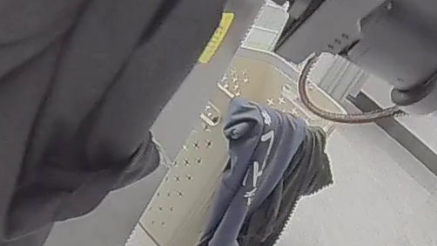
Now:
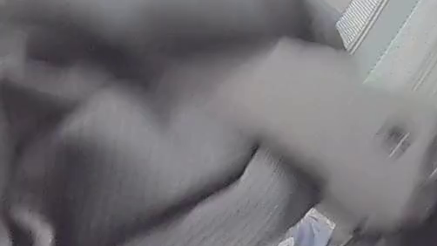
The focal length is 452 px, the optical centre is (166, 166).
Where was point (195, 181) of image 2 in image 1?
moved
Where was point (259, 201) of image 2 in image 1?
moved
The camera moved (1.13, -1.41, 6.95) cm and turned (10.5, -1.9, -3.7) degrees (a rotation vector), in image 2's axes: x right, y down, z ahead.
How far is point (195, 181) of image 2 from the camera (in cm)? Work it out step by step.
In image 1: it moved, so can't triangulate
Depth ≈ 8.8 cm
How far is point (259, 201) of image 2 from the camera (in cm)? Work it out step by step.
In image 1: it moved, so can't triangulate
Depth ≈ 9.3 cm
